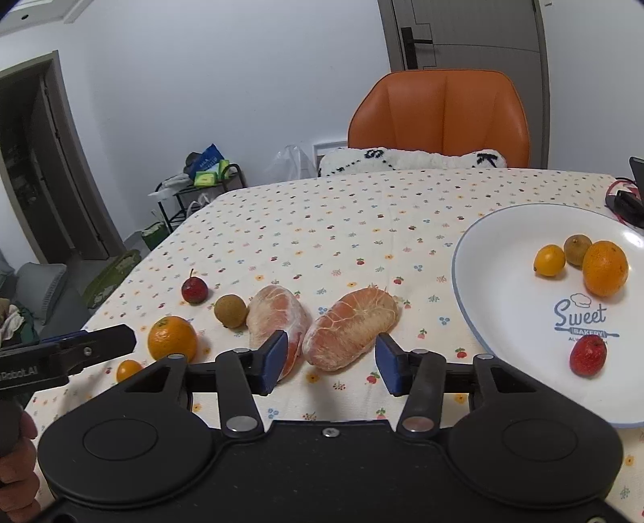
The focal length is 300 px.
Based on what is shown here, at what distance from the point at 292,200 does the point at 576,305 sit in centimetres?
36.6

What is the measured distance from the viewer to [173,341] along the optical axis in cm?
18.6

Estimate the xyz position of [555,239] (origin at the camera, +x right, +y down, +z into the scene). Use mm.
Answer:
(192, -23, 205)

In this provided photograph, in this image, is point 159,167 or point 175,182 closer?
point 175,182

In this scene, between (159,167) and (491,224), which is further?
(159,167)

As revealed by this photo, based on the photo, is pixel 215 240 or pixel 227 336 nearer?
pixel 227 336

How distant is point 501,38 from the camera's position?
1.016m

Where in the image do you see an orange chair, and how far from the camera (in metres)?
(439,117), 0.668 metres

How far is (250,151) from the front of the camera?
1.732 meters

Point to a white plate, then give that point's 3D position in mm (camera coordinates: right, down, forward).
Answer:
(503, 258), at (132, -7, 204)

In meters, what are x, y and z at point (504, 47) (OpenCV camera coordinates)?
(0.889, -1.127, 1.042)

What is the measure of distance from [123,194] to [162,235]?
797mm

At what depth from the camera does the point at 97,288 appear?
1871 mm

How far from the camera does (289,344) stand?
0.598ft

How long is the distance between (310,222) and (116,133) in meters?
2.454

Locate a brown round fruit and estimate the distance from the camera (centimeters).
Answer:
(230, 311), 21.7 centimeters

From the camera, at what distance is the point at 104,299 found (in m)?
1.708

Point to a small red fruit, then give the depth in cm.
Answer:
(194,290), 25.4 cm

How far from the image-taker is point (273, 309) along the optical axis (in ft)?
0.673

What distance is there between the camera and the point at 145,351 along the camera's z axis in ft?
0.713

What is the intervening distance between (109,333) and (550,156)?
6.177 feet
